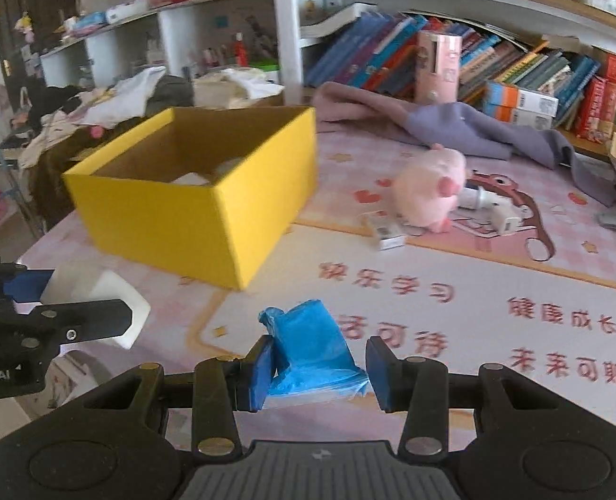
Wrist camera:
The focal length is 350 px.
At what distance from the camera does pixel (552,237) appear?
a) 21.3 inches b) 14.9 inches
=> b)
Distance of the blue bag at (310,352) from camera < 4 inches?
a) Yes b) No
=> b)
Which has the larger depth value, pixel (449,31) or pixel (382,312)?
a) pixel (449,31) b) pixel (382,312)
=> a)
